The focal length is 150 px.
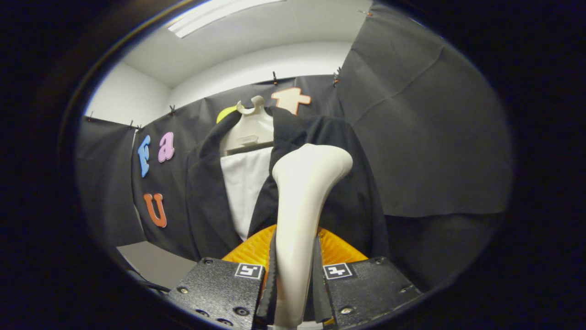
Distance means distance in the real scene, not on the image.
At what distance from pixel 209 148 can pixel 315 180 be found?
243 millimetres

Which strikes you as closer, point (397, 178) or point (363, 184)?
point (363, 184)

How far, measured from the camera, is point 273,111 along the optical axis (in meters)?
0.267

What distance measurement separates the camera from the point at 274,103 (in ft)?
2.279

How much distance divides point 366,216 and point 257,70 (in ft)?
3.819

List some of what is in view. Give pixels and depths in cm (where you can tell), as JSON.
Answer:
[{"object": "white garment steamer", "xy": [305, 192], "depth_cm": 12.1}, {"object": "pale hanger", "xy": [249, 125]}, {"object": "ceiling light", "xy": [215, 18]}, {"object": "dark jacket", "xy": [348, 184], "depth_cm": 21.0}]

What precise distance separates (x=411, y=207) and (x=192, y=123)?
1.122 meters

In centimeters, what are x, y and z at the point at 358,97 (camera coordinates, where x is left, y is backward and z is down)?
(-25.1, -50.4, -32.5)

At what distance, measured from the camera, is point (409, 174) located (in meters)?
0.305

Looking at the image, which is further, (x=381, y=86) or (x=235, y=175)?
(x=381, y=86)

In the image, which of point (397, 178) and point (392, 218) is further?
point (392, 218)

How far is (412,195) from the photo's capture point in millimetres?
289

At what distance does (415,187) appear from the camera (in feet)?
0.922

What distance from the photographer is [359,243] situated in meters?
0.184

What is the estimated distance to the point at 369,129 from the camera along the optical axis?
1.538 feet

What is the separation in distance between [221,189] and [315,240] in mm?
206

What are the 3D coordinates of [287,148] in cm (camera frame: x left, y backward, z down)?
(1.4, -22.4, -3.2)

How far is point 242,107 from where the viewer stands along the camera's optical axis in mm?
299
